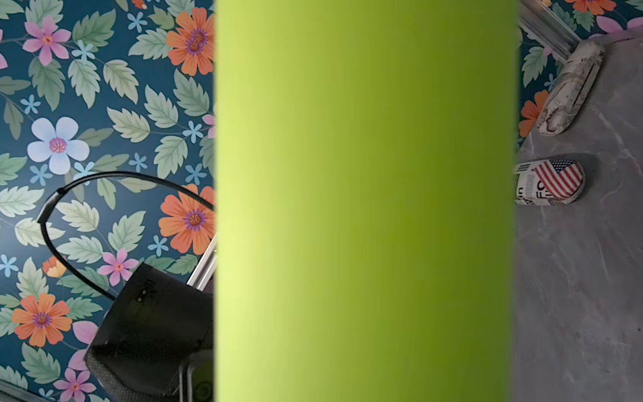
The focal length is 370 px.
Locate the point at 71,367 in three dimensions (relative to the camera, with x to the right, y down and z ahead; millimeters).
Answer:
(-441, 274, 706)

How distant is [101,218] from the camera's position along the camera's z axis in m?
0.667

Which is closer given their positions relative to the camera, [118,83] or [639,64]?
[639,64]

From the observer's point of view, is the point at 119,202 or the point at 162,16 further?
the point at 119,202

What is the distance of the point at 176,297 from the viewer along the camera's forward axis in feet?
0.749

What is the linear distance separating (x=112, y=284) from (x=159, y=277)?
54.0cm

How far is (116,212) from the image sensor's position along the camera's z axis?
0.670 metres

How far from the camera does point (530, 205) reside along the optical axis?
0.586 meters

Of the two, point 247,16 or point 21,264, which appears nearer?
point 247,16

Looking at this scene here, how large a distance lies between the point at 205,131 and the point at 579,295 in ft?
1.985

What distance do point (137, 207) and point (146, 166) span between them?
0.071m

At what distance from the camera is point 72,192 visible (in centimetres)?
65.1

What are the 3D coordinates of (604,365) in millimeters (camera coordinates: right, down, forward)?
(299, 161, 386)

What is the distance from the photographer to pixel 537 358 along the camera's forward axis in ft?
1.500

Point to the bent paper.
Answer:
(362,171)

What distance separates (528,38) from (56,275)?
965mm

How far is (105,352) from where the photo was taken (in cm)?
22.2

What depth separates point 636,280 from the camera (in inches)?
15.46
